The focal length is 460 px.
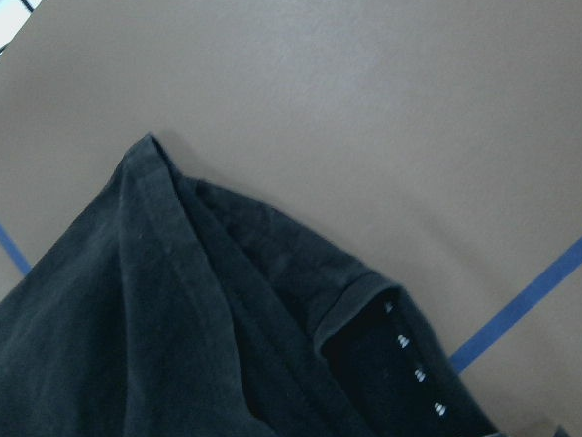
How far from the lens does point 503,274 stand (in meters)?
0.25

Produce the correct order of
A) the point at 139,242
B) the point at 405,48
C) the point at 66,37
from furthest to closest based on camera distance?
the point at 66,37 > the point at 139,242 > the point at 405,48

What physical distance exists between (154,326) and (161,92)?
160mm

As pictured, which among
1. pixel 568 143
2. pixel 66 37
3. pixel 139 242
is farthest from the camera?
pixel 66 37

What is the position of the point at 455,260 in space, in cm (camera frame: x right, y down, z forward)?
(9.3, 2.4, 25.8)

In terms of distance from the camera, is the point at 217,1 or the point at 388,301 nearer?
the point at 388,301

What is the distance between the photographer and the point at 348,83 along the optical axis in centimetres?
28.5

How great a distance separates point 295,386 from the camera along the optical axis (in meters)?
0.27

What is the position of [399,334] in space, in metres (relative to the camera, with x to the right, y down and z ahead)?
(0.061, 0.065, 0.256)

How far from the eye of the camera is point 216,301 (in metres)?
0.29

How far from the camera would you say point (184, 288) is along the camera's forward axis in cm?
29.3

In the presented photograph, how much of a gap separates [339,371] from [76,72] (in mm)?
286

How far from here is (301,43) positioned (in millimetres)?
296

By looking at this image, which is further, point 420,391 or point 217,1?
point 217,1

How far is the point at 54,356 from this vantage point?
0.32m

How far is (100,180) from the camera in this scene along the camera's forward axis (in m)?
0.33

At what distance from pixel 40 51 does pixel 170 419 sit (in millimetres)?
292

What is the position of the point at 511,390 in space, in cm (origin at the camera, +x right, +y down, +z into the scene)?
(11.8, 9.2, 24.3)

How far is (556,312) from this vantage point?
9.46 inches

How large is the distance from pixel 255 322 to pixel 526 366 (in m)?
0.15

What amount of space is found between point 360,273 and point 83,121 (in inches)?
9.17

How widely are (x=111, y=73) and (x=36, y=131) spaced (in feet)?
0.25

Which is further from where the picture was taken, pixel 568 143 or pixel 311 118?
pixel 311 118
